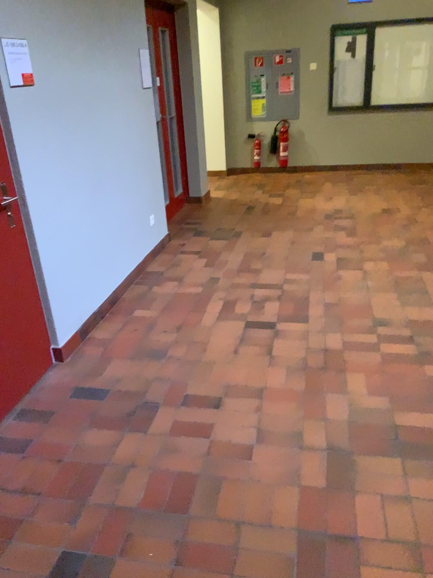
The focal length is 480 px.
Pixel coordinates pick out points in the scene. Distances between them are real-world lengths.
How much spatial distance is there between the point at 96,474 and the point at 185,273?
7.00ft

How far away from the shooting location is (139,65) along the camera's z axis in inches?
151

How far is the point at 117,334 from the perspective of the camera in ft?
9.98

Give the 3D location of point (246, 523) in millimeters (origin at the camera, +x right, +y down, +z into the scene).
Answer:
(109, 867, 1723)

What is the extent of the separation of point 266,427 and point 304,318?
107 cm

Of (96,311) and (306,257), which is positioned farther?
(306,257)

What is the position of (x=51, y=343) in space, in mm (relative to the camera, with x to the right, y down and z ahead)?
(-923, 341, 2701)

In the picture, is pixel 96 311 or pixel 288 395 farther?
pixel 96 311

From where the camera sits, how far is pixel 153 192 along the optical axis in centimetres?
420

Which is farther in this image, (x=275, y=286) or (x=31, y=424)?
(x=275, y=286)

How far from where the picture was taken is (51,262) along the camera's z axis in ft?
8.73

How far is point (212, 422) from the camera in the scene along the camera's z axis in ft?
7.35

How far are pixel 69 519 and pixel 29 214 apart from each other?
1442 mm

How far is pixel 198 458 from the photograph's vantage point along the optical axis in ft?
6.67

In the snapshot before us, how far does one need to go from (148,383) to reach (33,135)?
4.66 feet

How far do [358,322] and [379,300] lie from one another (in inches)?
14.4

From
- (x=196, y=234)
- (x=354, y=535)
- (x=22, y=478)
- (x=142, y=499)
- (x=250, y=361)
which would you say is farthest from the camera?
(x=196, y=234)

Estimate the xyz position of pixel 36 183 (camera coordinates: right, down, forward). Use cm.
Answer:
(-93, -52, 249)

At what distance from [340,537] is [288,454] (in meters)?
0.42

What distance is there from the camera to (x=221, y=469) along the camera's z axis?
1.97m

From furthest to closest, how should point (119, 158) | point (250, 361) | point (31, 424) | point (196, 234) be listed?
point (196, 234) > point (119, 158) > point (250, 361) > point (31, 424)

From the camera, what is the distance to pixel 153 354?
281 cm

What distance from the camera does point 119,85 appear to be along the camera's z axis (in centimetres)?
348
